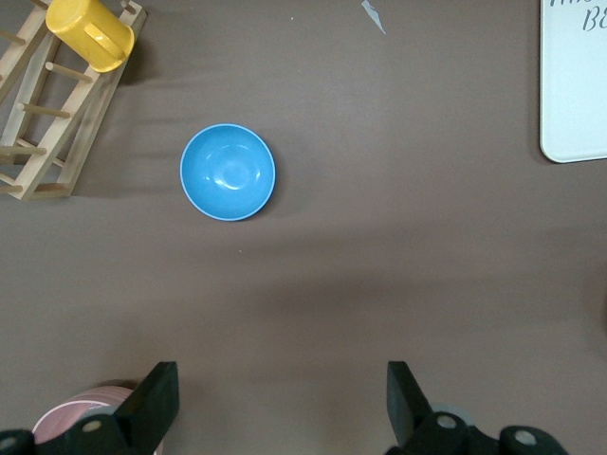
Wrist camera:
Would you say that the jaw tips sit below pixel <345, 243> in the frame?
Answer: Yes.
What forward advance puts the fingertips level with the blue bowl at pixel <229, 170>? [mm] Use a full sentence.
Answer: The forward offset of the blue bowl at pixel <229, 170> from the gripper's fingertips along the tool axis is 403 mm.
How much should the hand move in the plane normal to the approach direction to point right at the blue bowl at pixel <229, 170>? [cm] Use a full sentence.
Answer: Aligning the claw with the blue bowl at pixel <229, 170> in gripper coordinates takes 10.7 cm left and 12.0 cm up.
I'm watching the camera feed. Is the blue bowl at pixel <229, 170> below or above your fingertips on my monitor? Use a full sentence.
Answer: The blue bowl at pixel <229, 170> appears above the fingertips in the picture.
